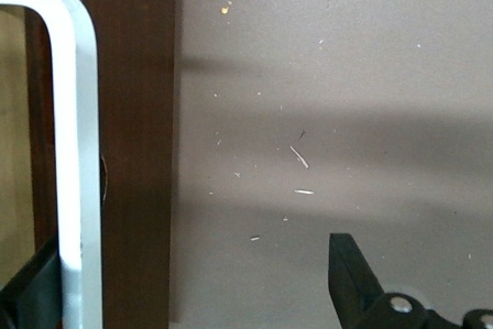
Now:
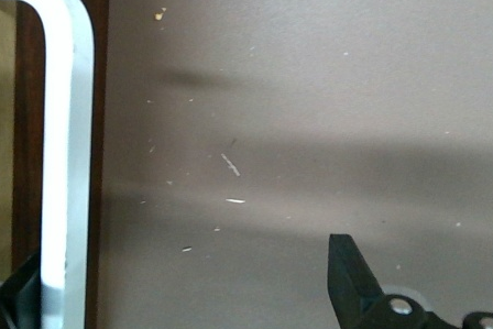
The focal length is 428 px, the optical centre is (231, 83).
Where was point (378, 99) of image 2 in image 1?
[452, 91]
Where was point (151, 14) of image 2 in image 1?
[218, 9]
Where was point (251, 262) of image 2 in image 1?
[320, 250]
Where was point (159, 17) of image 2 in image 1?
[225, 11]
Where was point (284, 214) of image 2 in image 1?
[353, 204]
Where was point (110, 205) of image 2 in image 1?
[178, 195]
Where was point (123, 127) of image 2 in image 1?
[190, 120]
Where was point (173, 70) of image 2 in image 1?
[240, 64]
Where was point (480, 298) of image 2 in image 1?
out of view
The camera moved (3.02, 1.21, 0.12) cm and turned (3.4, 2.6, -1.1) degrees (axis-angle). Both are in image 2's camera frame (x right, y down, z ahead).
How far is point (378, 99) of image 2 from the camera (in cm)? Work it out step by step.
Same point in image 1: (452, 91)
Lens distortion: small
With the camera's turn undone = (452, 91) rotated by (-3.4, -2.6, 1.1) degrees = (428, 120)
Parallax in x = 428 - 378 = 50 px
Pixels from centre = 428 - 231 = 197 px
Depth = (focal length * move right - pixels from centre * move ahead) / parallax = (428 * 3.02 - 197 * 0.12) / 50 = (1292.56 - 23.64) / 50 = 1268.92 / 50 = 25.4 cm
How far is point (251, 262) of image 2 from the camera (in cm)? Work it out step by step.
Same point in image 1: (320, 250)
Lens distortion: small
With the camera's turn undone = (320, 250) rotated by (-3.4, -2.6, 1.1) degrees = (298, 280)
Parallax in x = 298 - 251 = 47 px
Pixels from centre = 298 - 231 = 67 px
Depth = (focal length * move right - pixels from centre * move ahead) / parallax = (428 * 3.02 - 67 * 0.12) / 47 = (1292.56 - 8.04) / 47 = 1284.52 / 47 = 27.3 cm
